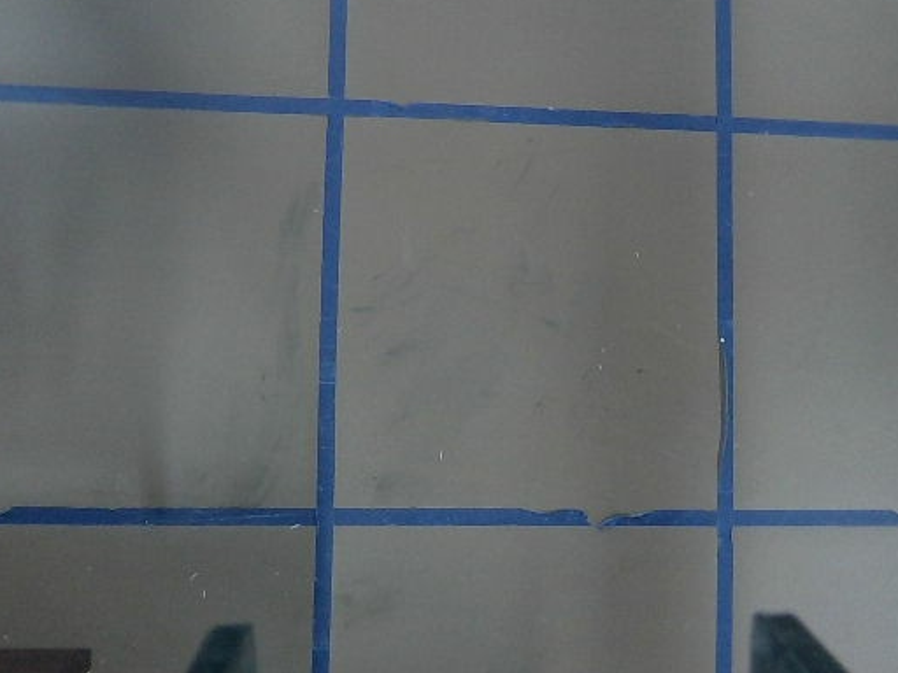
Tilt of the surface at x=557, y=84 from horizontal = 0°
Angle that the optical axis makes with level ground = 84°
